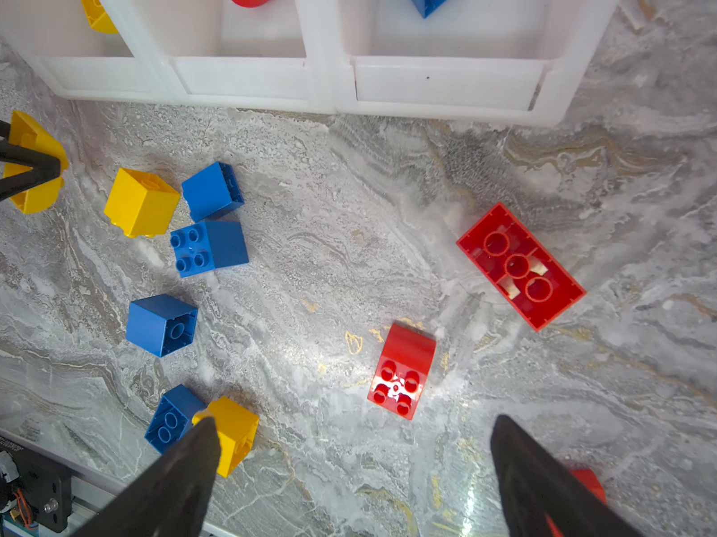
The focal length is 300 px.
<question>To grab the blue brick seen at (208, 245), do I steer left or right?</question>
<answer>left</answer>
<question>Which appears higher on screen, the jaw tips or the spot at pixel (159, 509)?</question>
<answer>the jaw tips</answer>
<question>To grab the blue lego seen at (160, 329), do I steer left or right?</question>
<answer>left</answer>
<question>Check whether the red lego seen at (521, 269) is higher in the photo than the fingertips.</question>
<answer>yes</answer>
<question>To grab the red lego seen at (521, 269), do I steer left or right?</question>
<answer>right</answer>
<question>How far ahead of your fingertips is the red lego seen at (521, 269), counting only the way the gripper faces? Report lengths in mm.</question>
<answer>86 millimetres</answer>
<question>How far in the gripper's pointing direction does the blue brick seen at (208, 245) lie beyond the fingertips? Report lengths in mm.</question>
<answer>130 millimetres</answer>
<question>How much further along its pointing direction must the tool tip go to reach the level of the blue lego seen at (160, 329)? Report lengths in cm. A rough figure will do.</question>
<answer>13 centimetres</answer>
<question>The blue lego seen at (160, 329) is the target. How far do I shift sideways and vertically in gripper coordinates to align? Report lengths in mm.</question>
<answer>148 millimetres to the left / 63 millimetres down</answer>
